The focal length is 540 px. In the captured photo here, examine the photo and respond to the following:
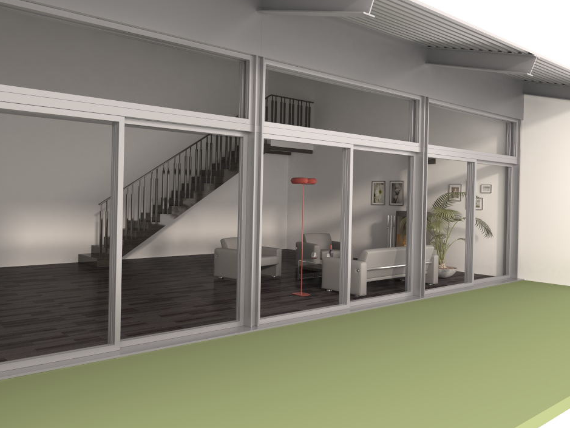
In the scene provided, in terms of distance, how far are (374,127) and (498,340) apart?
316 inches

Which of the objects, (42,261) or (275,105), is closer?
(42,261)

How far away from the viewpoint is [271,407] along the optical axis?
3868 millimetres

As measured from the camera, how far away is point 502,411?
3.87 m

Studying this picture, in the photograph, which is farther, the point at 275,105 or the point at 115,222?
the point at 275,105

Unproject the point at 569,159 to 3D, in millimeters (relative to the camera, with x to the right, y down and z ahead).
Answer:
(5139, -989, 9675)

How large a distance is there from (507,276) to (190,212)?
7373mm

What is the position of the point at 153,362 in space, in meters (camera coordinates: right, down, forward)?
(-1.17, 1.32, 4.84)

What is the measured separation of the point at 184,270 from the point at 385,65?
565cm

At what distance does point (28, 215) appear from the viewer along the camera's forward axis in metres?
10.9

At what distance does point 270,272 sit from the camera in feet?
32.8

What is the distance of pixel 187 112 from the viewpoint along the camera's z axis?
18.0 feet

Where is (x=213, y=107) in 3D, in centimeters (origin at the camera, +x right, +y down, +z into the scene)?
(-198, -294, 1484)

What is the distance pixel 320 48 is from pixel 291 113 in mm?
8730

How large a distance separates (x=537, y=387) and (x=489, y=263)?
22.3ft

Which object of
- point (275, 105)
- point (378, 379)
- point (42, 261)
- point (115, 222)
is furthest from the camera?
point (275, 105)

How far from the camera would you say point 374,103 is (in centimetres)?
1301

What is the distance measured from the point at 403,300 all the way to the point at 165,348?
393 centimetres

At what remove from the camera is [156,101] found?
45.0ft

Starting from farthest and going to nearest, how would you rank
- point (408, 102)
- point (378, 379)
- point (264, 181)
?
point (264, 181)
point (408, 102)
point (378, 379)

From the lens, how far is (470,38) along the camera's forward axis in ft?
21.6

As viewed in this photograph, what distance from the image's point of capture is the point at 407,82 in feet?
25.7

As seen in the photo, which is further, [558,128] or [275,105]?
[275,105]
